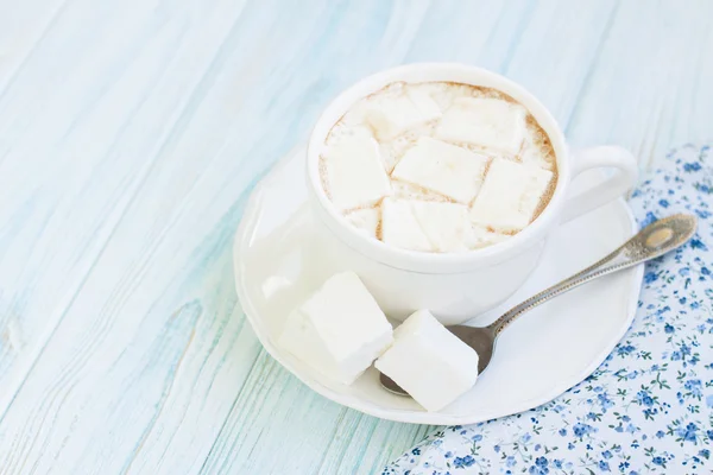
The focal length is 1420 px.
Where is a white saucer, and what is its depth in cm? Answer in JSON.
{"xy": [519, 349], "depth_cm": 53.1}
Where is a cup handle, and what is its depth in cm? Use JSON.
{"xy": [607, 184], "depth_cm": 54.4}
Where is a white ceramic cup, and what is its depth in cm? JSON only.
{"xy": [454, 270], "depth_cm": 49.9}
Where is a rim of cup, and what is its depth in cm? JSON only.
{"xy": [416, 255], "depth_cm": 49.5}
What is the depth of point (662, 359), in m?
0.526
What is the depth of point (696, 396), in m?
0.515
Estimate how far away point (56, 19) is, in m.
0.664
